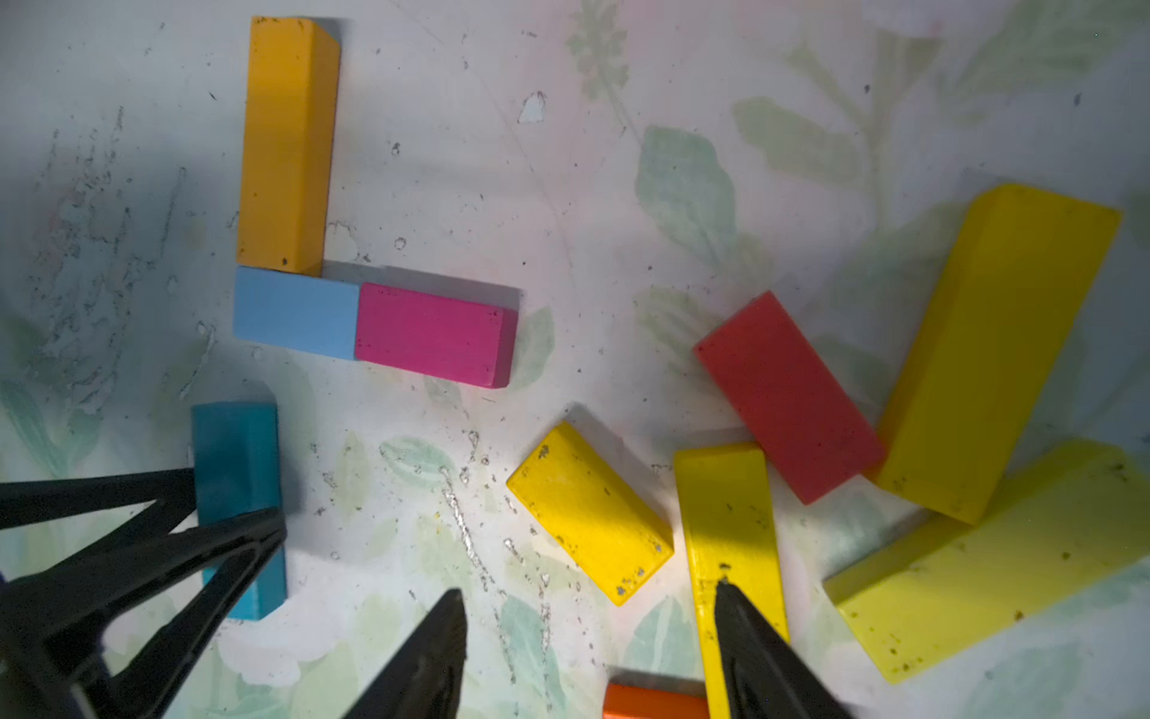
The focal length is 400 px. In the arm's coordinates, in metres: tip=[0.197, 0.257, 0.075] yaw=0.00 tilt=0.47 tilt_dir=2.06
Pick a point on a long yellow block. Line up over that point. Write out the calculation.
Long yellow block: at (724, 516)
Spot straight below the gripper: (611, 513)
Error right in the picture ~ 0.039 m
Error up in the picture ~ 0.003 m
Picture right, in the arm's axes = (cos(yaw), sin(yaw)) = (cos(0.00), sin(0.00)) = (1.000, 0.000)
Picture up, in the arm's axes = (-sin(yaw), cos(yaw)) = (0.000, 1.000)
Move = error right * picture right + error up * picture up = 0.039 * (1.000, 0.000) + 0.003 * (0.000, 1.000) = (0.039, 0.003) m
Target = tip + move = (0.197, 0.257) + (0.039, 0.003) = (0.236, 0.260) m
Distance to move = sqrt(0.039**2 + 0.003**2) = 0.039 m
Lined up before moving (within 0.02 m)? 0.039 >= 0.02, so no
